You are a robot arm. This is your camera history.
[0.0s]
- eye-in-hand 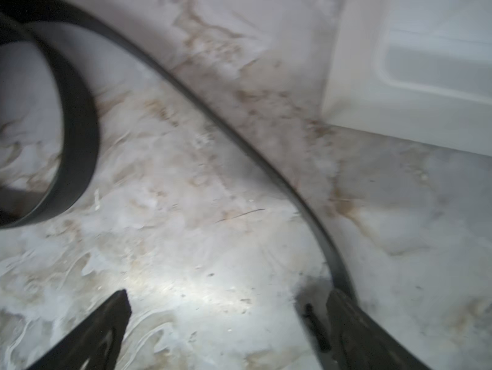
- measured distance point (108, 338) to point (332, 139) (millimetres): 182
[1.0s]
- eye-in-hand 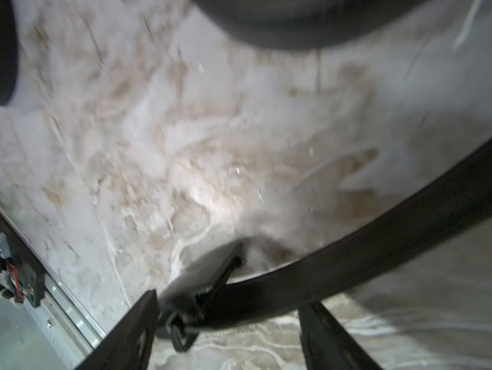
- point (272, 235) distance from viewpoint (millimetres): 119
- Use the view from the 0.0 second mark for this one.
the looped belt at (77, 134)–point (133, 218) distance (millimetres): 77
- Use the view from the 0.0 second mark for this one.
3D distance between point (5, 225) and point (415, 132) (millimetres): 331
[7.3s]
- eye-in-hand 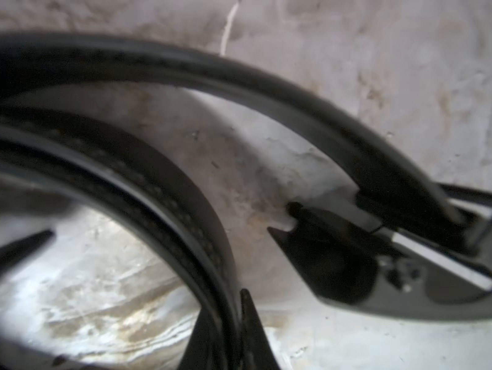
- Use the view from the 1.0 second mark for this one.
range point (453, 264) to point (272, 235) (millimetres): 74
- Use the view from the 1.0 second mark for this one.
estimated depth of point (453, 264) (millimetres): 91
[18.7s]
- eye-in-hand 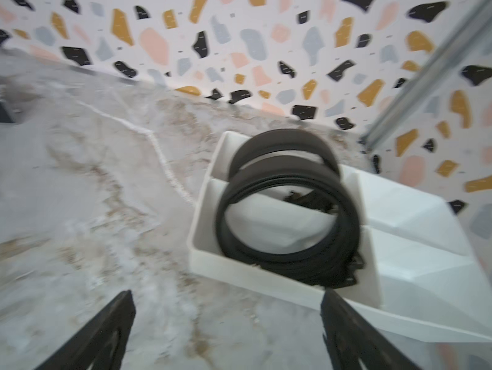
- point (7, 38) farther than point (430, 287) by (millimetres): 91
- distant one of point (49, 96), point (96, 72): point (96, 72)
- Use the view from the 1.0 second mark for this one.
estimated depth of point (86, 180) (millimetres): 183
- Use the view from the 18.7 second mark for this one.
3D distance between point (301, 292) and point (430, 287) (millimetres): 194
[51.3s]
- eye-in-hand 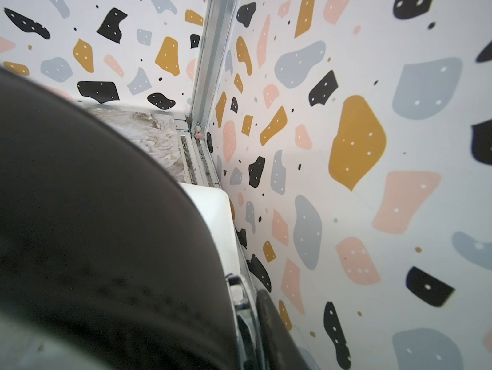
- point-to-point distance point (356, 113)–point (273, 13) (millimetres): 157
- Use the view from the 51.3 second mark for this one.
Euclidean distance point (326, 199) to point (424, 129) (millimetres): 77
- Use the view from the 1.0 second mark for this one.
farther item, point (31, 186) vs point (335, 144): point (31, 186)
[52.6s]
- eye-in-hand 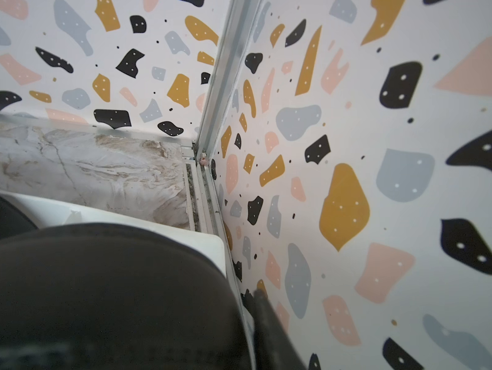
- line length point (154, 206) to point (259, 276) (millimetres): 167
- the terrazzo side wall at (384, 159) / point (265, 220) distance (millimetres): 144
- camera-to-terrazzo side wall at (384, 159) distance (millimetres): 151
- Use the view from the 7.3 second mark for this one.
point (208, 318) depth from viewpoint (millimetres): 63
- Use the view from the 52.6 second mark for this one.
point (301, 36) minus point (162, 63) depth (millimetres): -97
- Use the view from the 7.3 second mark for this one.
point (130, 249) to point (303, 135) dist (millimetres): 82
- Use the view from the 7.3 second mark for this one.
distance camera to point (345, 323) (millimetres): 117
